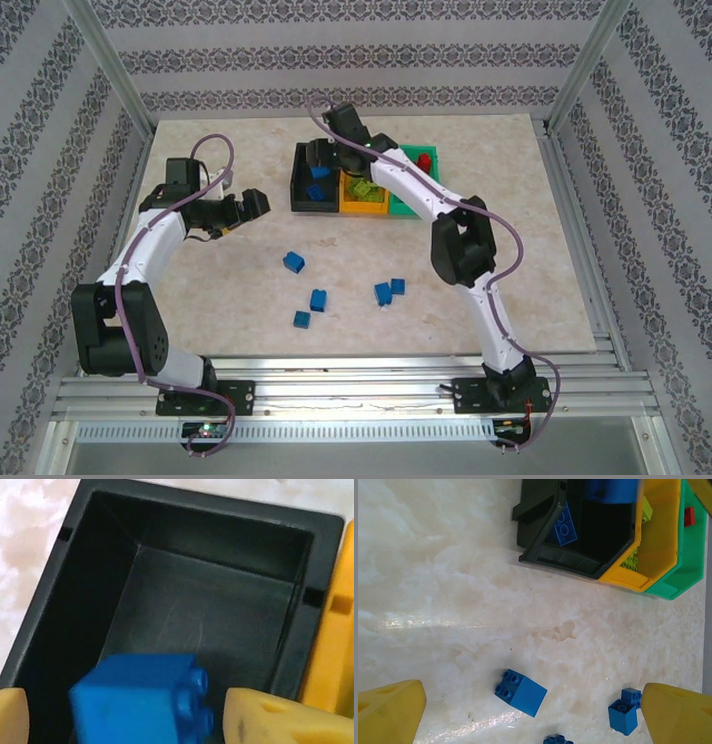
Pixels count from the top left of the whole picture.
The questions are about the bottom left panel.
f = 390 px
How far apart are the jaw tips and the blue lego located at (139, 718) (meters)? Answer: 0.047m.
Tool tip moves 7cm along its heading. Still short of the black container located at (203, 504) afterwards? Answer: Yes.
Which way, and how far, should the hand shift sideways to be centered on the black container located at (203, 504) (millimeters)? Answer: 34mm right.
